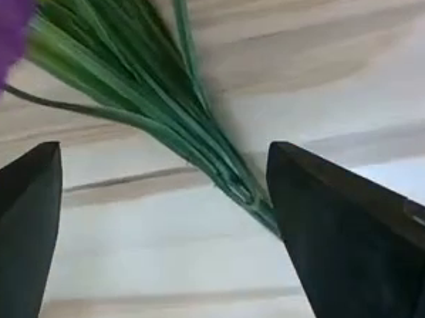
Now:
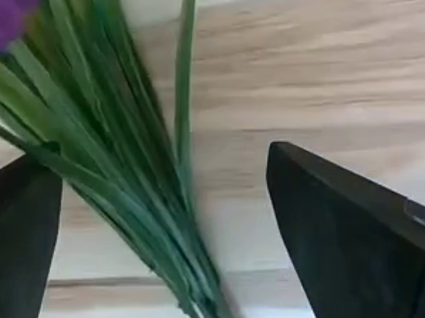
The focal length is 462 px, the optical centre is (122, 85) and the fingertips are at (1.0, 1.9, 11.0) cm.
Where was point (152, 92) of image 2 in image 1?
[160, 21]
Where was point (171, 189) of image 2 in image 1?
[190, 100]
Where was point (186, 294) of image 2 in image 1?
[218, 177]
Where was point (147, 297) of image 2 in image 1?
[187, 182]
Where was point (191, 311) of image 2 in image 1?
[225, 188]
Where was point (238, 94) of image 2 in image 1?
[236, 9]
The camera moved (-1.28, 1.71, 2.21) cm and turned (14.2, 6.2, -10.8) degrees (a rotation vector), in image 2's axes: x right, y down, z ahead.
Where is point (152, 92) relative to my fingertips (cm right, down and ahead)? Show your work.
Match in image 1: (160, 21)
Lens distortion: small
Without the rotation = (160, 21) rotated by (-14.2, -6.2, 10.8) degrees = (110, 139)
Parallax in y = 139 − 92 = 47 px
Pixels from centre = 139 − 85 = 54 px
Depth = (focal length × move down − pixels from centre × move ahead) ÷ parallax = (462 × 1.71 − 54 × 2.21) ÷ 47 = (790.02 − 119.34) ÷ 47 = 670.68 ÷ 47 = 14.3 cm
Right of the camera = (x − centre x) × depth ÷ focal length = (152 − 122) × 14.3 ÷ 462 = 0.9 cm
Down from the camera = (y − centre y) × depth ÷ focal length = (92 − 85) × 14.3 ÷ 462 = 0.2 cm
Offset = (right, down, depth) − fingertips = (0.9, 0.2, 14.3) − (1.0, 1.9, 11.0) = (-0.1, -1.7, 3.3) cm
Would closing now pinch that exact spot? no
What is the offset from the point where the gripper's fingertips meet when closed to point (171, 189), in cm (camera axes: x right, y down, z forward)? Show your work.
Match in image 1: (190, 100)
Lens distortion: small
Without the rotation = (190, 100) rotated by (-14.2, -6.2, 10.8) degrees = (126, 225)
Parallax in x = 126 − 171 = -45 px
Pixels from centre = 126 − 122 = 4 px
Depth = (focal length × move right − pixels from centre × move ahead) ÷ parallax = (462 × (-1.28) − 4 × 2.21) ÷ (-45) = (-591.36 − 8.84) ÷ (-45) = -600.2 ÷ (-45) = 13.3 cm
Right of the camera = (x − centre x) × depth ÷ focal length = (171 − 122) × 13.3 ÷ 462 = 1.4 cm
Down from the camera = (y − centre y) × depth ÷ focal length = (189 − 85) × 13.3 ÷ 462 = 3.0 cm
Offset = (right, down, depth) − fingertips = (1.4, 3.0, 13.3) − (1.0, 1.9, 11.0) = (0.4, 1.1, 2.3) cm
Would closing now pinch that exact spot? no
